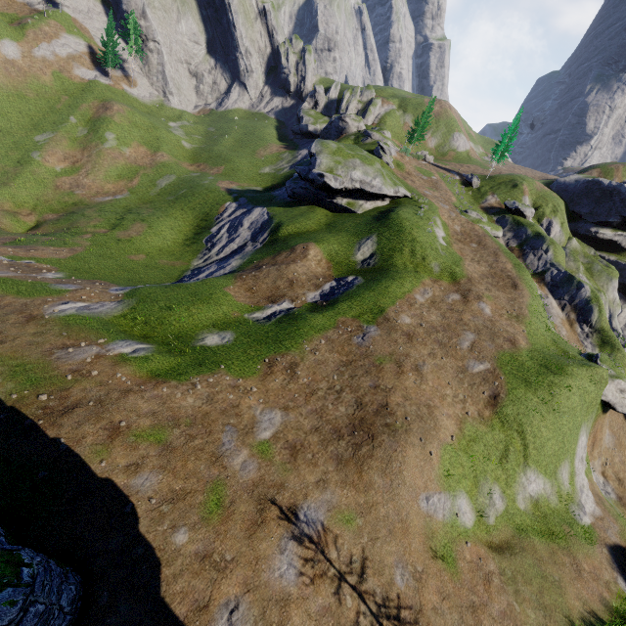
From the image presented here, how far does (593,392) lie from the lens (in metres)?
23.1

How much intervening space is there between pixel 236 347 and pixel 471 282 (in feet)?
75.9

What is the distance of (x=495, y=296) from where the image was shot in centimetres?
2914

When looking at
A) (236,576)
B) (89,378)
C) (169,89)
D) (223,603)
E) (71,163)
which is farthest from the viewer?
(169,89)

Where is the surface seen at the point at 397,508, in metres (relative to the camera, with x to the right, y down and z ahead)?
(4.08, 9.41, 15.09)

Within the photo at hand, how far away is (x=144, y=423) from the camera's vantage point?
48.9 feet

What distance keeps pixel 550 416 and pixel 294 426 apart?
1710cm

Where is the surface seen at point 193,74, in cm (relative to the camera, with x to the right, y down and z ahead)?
(-2768, -5503, 7231)

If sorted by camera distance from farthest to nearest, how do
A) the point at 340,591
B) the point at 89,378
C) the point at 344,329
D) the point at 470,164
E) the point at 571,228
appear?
1. the point at 470,164
2. the point at 571,228
3. the point at 344,329
4. the point at 89,378
5. the point at 340,591

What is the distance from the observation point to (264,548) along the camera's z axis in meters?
12.2

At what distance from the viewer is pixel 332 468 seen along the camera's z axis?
1568 cm

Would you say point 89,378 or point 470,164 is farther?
point 470,164

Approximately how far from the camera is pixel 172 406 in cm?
1608

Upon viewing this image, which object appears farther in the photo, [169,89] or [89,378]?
[169,89]

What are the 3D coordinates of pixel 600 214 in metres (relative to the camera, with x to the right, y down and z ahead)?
(46.20, -15.82, 50.38)

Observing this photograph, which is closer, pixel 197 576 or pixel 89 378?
pixel 197 576

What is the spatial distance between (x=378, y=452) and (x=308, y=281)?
1736 centimetres

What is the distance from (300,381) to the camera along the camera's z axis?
19359 mm

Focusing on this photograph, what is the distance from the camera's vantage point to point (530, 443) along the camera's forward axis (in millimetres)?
19875

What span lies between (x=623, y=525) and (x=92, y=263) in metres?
49.6

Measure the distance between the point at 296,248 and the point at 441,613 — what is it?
28.4 m

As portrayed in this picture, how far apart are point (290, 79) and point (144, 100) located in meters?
31.8

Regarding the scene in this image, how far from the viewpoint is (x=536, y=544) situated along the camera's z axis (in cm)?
1733
